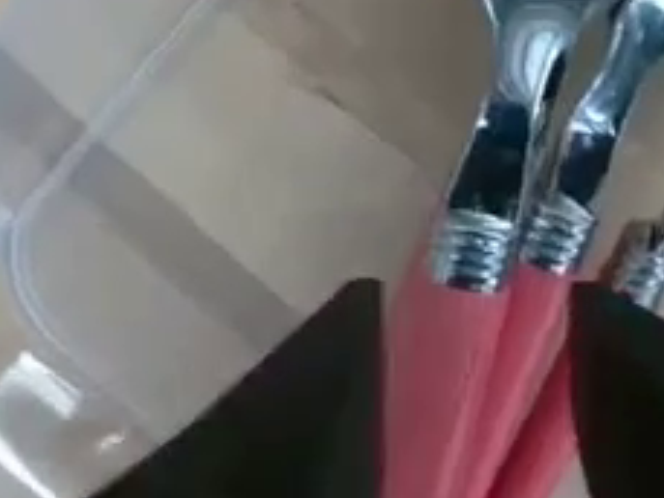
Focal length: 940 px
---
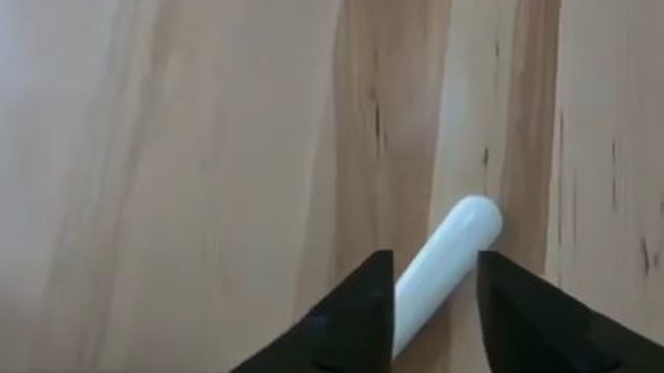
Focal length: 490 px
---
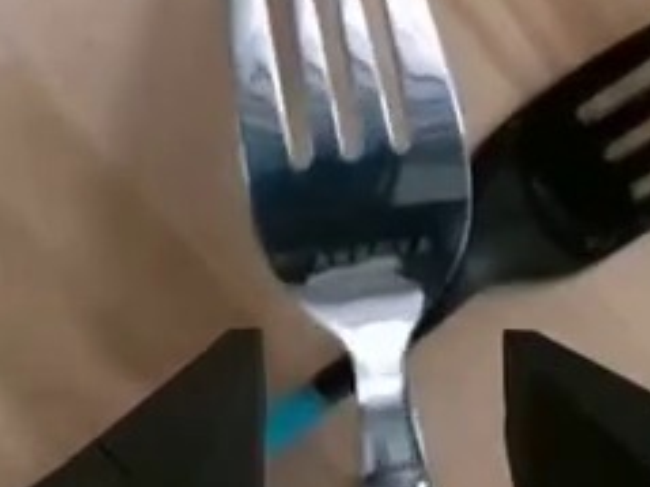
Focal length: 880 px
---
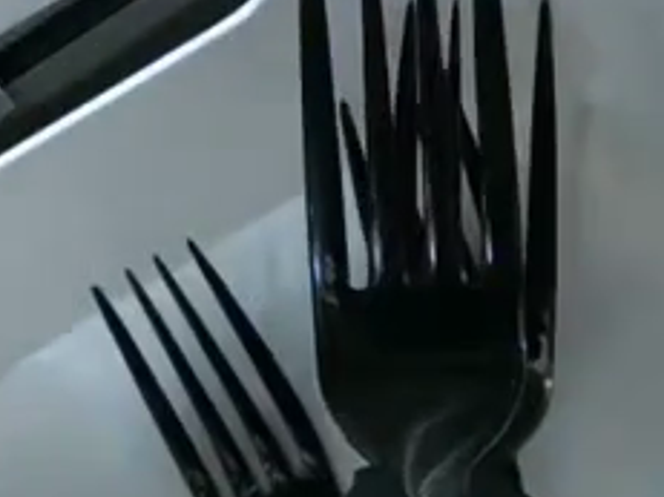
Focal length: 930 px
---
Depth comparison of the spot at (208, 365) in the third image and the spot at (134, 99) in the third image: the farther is the spot at (134, 99) in the third image.
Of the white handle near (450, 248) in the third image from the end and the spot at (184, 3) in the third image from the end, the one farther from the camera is the spot at (184, 3) in the third image from the end.
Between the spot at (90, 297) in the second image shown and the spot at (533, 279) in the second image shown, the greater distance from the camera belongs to the spot at (90, 297) in the second image shown.
